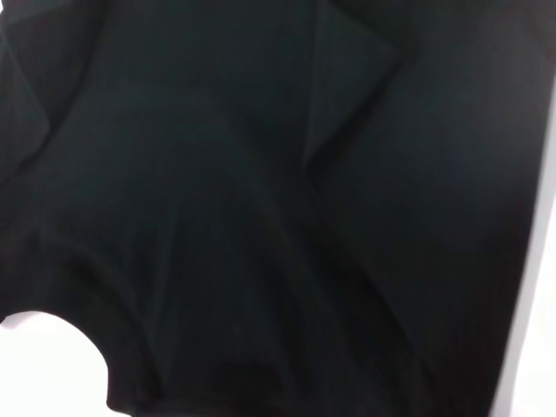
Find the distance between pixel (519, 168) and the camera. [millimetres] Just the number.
205
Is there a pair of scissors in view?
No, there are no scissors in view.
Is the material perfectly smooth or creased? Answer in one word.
Creased
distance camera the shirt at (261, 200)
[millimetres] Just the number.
266
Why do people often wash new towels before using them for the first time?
Washing removes leftover finishes and loose fibres, which helps the towels absorb water better.
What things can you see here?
I can see a large piece of black fabric, which looks like a garment, on a white surface.
